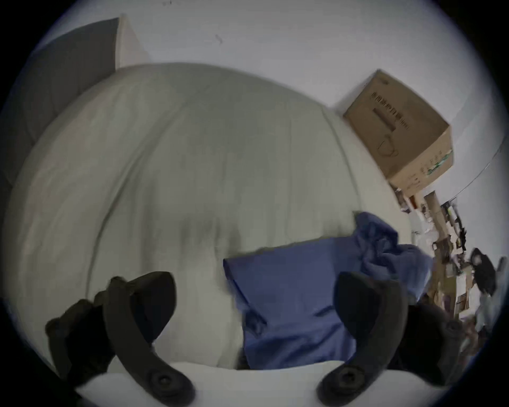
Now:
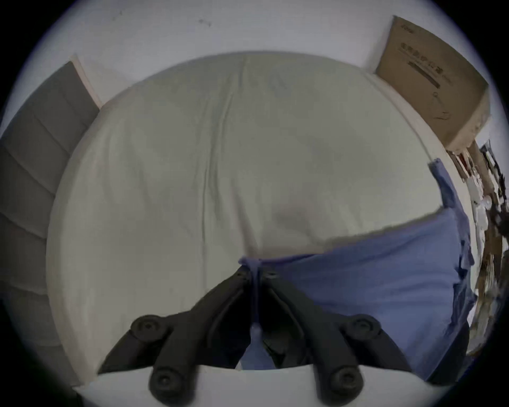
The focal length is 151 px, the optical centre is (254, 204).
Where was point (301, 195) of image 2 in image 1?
[204, 131]
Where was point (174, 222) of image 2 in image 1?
[141, 127]
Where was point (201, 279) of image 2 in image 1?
[139, 147]
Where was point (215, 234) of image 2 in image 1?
[156, 134]
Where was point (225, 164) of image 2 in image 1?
[177, 113]
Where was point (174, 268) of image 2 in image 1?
[129, 142]
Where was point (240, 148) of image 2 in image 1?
[188, 110]
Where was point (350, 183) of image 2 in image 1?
[237, 136]
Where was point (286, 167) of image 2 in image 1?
[204, 121]
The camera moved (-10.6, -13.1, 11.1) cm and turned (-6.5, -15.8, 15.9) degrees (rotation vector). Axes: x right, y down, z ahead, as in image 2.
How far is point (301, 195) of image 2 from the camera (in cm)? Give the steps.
Same point in image 1: (204, 131)
Lens distortion: too large to triangulate
Estimated depth ≈ 14.0 cm
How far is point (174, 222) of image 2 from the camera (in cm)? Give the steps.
Same point in image 1: (141, 127)
Lens distortion: too large to triangulate
Estimated depth ≈ 13.2 cm
